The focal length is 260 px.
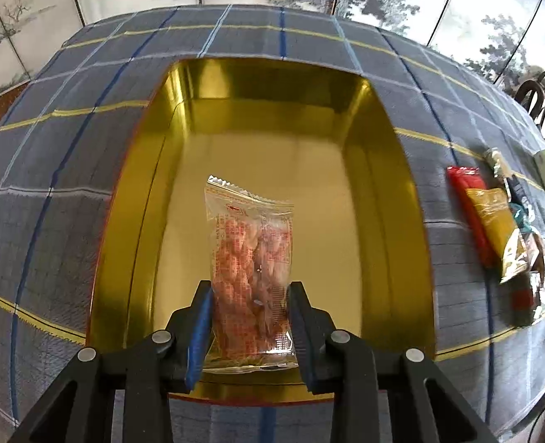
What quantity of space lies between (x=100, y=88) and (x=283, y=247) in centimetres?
29.2

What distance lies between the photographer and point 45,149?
0.183m

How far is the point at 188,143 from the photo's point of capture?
0.200m

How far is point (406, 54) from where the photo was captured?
13.93 inches

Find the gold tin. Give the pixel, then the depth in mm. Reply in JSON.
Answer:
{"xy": [388, 207], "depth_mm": 177}

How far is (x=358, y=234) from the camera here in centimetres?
18.1

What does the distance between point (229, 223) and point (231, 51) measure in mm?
271

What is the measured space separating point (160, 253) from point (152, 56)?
10.92 inches

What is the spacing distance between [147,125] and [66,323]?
151 mm

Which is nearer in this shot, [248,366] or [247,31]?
[248,366]

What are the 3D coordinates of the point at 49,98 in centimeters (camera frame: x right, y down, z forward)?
(-30.2, -17.3, 21.9)

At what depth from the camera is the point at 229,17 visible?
1.101 ft

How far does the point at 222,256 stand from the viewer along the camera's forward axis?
0.116m

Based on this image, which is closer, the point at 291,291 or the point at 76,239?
the point at 291,291

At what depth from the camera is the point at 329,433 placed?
0.119 m

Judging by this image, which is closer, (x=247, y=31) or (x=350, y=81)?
(x=350, y=81)

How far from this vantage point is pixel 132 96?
8.71 inches

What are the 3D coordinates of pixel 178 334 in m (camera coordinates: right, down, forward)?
(-0.032, 0.039, 0.078)
